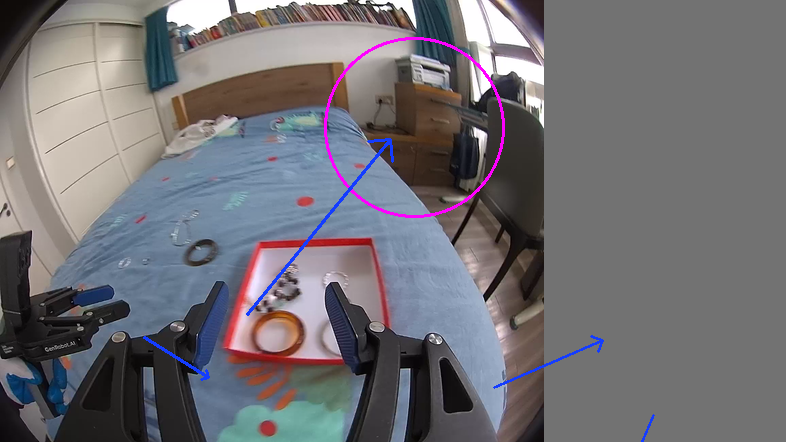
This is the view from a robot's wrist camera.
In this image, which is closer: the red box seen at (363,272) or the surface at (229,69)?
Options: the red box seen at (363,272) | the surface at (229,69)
the red box seen at (363,272)
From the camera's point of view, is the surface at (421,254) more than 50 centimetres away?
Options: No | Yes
No
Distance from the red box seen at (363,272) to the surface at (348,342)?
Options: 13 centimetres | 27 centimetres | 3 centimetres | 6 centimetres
27 centimetres
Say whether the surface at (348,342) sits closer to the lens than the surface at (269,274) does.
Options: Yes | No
Yes
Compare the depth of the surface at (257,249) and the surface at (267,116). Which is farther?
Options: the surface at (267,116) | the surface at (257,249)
the surface at (267,116)
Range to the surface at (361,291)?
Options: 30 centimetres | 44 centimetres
30 centimetres
